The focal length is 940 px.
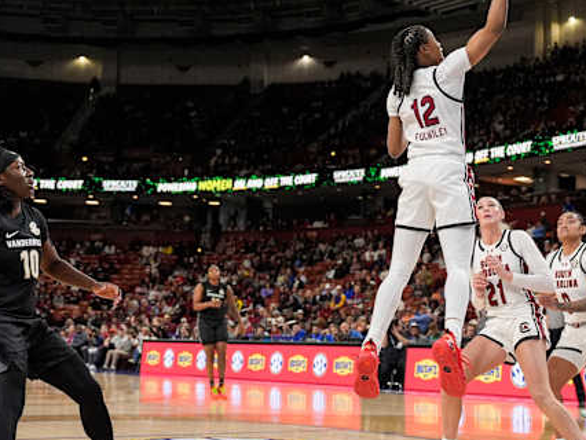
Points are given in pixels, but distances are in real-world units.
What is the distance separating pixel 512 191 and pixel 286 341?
599 inches

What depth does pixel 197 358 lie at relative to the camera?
23047 mm

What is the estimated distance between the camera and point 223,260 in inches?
1450

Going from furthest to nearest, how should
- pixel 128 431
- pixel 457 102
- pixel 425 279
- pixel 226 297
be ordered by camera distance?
1. pixel 425 279
2. pixel 226 297
3. pixel 128 431
4. pixel 457 102

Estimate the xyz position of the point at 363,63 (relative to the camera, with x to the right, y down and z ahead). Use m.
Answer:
(3.01, -6.64, 39.83)

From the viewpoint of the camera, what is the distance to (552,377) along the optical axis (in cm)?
748

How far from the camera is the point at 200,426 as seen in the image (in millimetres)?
10040

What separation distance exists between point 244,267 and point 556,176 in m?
11.9

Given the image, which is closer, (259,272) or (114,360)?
(114,360)

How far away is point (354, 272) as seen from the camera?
30618mm

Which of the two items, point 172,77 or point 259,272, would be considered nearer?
point 259,272

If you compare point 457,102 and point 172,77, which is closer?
point 457,102

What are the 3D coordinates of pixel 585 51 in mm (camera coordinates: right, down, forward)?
(9667, -5578, 30561)

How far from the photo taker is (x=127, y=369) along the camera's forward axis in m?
26.6

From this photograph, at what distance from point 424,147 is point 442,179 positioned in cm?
26

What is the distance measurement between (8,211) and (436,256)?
23.9 m

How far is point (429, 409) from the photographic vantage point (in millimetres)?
13490

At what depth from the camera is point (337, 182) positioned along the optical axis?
33481mm

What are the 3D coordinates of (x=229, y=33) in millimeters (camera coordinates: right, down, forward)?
(-2709, -7918, 40105)

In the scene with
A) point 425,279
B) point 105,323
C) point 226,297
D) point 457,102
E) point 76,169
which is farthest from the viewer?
point 76,169

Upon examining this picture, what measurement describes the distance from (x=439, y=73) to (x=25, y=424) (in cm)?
616

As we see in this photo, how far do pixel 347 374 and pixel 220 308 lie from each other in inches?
200

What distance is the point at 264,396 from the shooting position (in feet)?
51.2
